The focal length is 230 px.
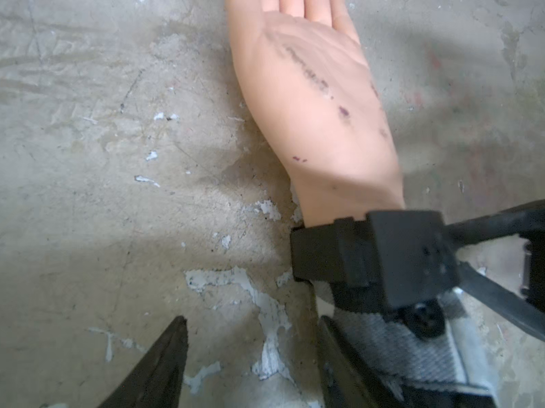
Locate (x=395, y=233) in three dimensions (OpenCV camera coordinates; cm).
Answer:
(4.2, 0.9, 8.2)

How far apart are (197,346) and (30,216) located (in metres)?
0.088

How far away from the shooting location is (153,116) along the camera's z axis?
11.2 cm

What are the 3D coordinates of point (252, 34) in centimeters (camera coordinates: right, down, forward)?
(-0.8, -6.5, 9.2)

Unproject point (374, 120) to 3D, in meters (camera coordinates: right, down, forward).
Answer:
(0.044, -0.034, 0.104)

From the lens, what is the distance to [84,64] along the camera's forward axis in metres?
0.103

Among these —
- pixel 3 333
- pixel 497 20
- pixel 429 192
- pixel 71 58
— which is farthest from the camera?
pixel 497 20

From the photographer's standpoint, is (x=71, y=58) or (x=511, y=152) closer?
(x=71, y=58)

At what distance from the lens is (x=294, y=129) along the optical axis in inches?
3.61

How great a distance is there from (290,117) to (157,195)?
0.231 ft

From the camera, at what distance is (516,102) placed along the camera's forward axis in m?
0.251

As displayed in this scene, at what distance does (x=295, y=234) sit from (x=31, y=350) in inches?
4.53

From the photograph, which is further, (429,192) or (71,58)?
(429,192)

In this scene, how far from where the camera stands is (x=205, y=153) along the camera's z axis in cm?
11.9

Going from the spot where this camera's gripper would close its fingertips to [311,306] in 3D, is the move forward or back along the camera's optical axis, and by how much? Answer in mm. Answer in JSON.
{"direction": "forward", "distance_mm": 33}

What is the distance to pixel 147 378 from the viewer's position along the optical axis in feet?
0.202

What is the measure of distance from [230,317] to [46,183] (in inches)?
3.92

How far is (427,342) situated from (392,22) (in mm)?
225

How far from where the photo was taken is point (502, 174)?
220 mm

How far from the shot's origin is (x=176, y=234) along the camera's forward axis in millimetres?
107

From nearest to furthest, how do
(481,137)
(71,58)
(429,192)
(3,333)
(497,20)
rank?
1. (3,333)
2. (71,58)
3. (429,192)
4. (481,137)
5. (497,20)

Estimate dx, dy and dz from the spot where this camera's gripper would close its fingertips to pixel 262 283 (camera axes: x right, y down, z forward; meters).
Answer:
(0.002, -0.011, 0.024)

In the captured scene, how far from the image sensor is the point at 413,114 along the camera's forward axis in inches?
7.39

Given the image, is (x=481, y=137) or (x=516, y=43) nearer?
(x=481, y=137)

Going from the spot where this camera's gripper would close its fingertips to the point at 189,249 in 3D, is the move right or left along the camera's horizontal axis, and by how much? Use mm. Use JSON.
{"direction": "left", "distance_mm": 33}

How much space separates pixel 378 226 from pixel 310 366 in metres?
0.086

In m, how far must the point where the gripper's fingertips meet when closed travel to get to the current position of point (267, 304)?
0.024
